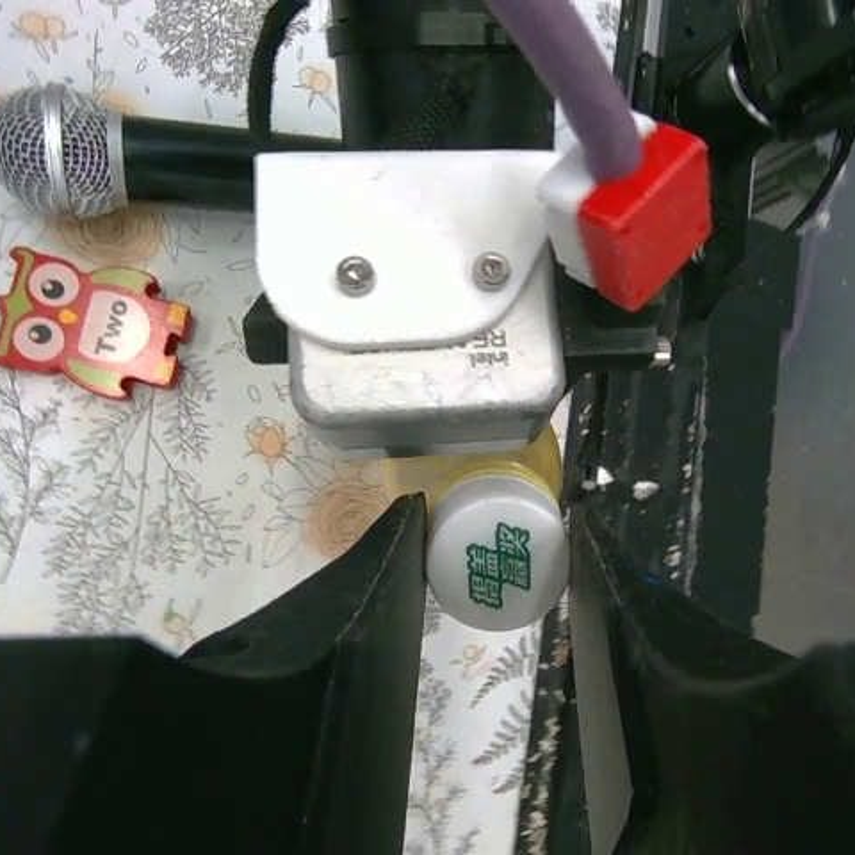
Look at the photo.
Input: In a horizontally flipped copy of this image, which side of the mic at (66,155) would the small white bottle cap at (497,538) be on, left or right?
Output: left
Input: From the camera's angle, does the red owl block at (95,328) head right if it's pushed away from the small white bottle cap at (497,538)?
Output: no
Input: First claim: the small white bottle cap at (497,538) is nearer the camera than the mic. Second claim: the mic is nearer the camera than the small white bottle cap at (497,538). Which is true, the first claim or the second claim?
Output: the first claim
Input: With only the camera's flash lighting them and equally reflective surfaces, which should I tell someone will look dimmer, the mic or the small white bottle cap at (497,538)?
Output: the mic
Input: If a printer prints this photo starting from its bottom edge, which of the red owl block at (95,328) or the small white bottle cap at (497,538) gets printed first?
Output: the small white bottle cap
